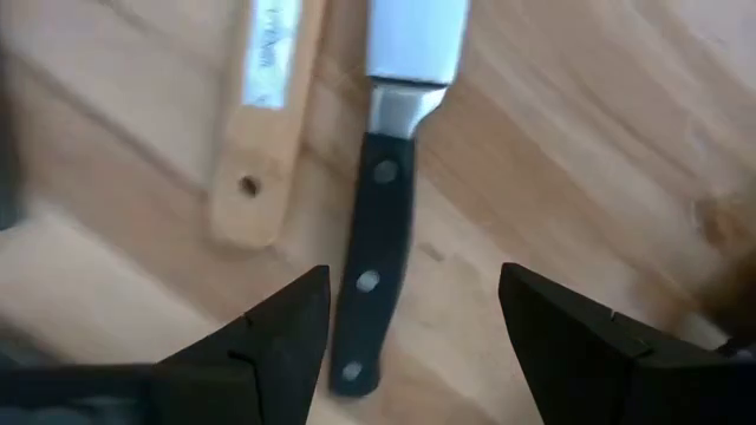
If this photo were mirrored horizontally, on which side of the gripper would the wooden turner at (x=274, y=54) appear, left or right?
A. right
B. left
Answer: A.
For someone opposite the camera, to bring the black-handled steel knife at (x=416, y=37) closer to the wooden turner at (x=274, y=54), should I say move it to your left or right?
A. left
B. right
Answer: B.
